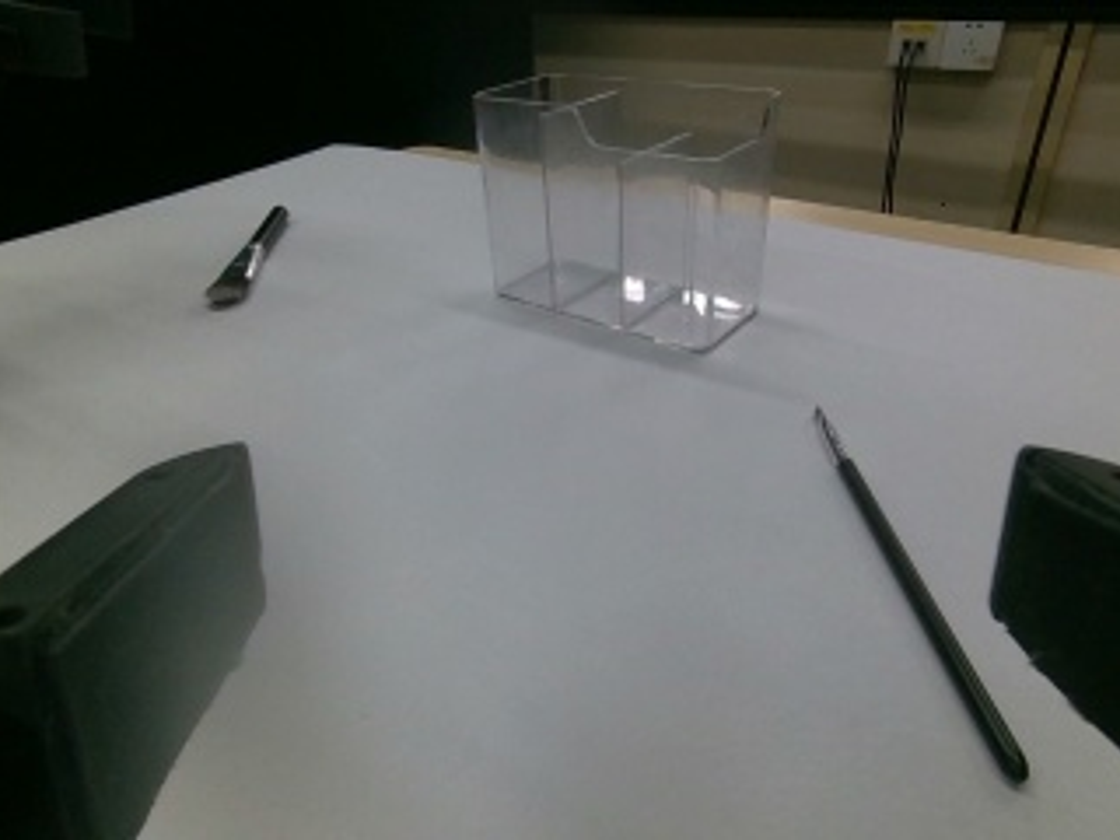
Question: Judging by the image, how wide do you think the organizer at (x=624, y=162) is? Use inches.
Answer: 5.1 in

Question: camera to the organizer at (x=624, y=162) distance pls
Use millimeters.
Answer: 309 mm

